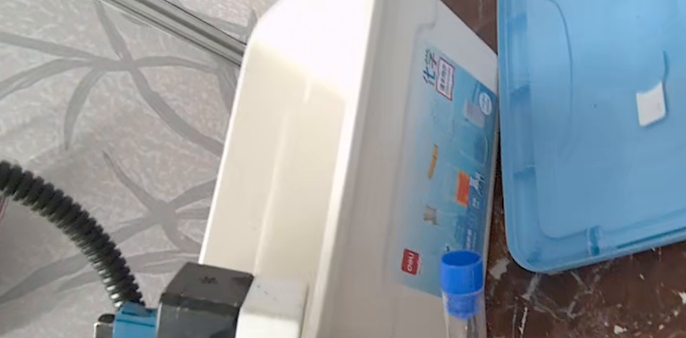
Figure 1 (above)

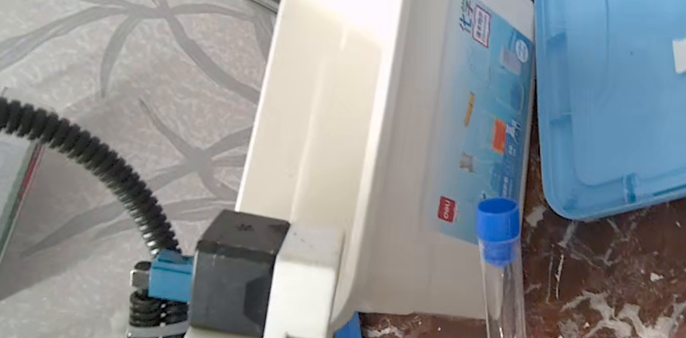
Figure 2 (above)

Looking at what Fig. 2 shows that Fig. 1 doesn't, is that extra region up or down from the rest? Down
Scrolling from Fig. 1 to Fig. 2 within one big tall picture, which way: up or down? Down
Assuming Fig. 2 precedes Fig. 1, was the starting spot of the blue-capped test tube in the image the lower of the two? No
